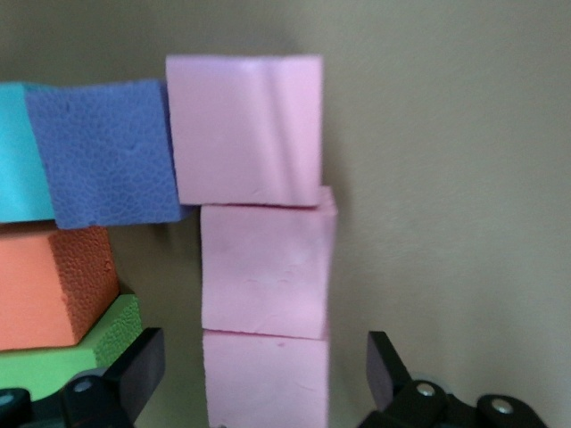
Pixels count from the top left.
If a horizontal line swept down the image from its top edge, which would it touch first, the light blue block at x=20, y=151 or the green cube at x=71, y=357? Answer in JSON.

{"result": "the light blue block"}

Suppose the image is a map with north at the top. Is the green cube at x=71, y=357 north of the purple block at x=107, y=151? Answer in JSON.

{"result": "no"}

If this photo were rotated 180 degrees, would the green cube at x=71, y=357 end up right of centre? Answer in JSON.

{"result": "yes"}

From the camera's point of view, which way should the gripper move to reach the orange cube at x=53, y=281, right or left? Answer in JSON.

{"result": "left"}

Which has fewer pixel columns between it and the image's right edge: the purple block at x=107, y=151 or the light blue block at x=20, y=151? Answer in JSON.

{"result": "the purple block"}

